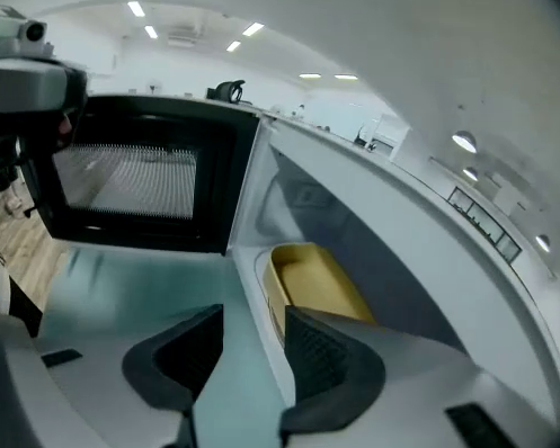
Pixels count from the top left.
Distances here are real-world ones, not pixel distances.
Query: How far is it from point (385, 151) over to point (320, 102)?
Result: About 8.7 ft
Query: Depth of the dark-windowed door at (134, 179) from the viewer?
Result: About 0.6 ft
Query: Guess how far point (177, 73) is from the lens.
Result: About 11.9 ft
